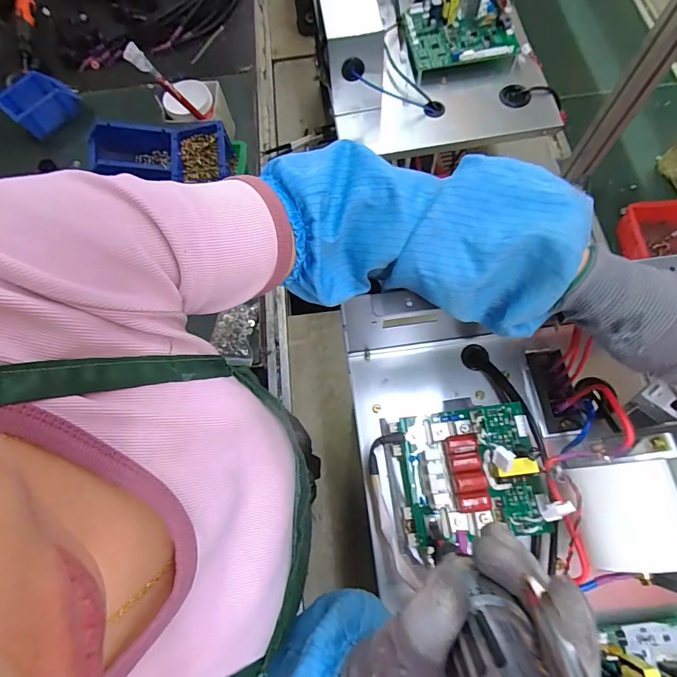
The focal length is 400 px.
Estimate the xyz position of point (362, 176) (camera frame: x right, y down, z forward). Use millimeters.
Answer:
(17, -113, 278)

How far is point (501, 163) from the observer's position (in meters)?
0.25

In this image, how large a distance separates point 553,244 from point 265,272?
0.17 m

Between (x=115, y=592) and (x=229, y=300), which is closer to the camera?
(x=115, y=592)

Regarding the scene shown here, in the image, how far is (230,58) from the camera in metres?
1.04

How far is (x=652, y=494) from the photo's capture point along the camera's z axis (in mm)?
309

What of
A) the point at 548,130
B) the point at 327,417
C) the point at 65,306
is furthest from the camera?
the point at 327,417

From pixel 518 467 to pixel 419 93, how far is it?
523mm

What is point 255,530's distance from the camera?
0.25 meters

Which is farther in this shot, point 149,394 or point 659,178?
point 659,178

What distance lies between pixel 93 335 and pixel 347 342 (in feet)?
0.91

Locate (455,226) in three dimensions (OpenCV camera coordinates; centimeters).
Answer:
(7.6, -7.2, 25.9)

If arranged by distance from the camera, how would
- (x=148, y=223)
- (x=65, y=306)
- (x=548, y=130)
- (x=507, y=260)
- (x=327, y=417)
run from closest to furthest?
(x=65, y=306), (x=148, y=223), (x=507, y=260), (x=548, y=130), (x=327, y=417)

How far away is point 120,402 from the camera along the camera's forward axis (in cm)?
19.4

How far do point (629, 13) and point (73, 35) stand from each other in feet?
5.46

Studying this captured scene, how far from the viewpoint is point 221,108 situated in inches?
32.90

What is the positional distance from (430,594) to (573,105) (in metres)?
1.13

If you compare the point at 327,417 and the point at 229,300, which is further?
the point at 327,417

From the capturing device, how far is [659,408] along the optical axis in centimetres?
31.1

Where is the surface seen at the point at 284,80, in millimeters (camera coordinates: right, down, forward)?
(-143, -680, 1057)

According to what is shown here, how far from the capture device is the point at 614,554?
0.981 ft

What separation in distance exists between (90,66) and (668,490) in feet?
4.73

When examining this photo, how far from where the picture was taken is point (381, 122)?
1.967 feet
